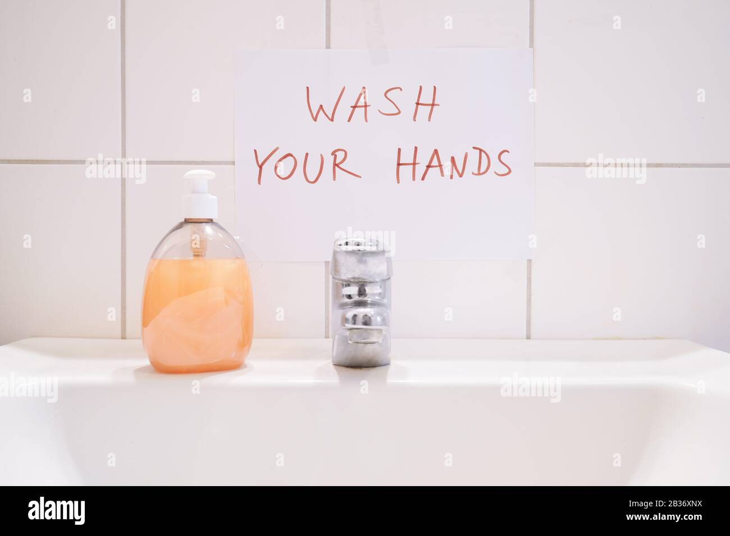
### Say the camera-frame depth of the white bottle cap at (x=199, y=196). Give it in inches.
24.5 inches

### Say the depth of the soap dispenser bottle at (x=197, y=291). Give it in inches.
23.6 inches

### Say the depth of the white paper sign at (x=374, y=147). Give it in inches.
29.1 inches

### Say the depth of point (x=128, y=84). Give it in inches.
29.0 inches

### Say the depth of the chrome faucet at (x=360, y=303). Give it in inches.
24.5 inches

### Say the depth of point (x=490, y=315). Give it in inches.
29.6 inches

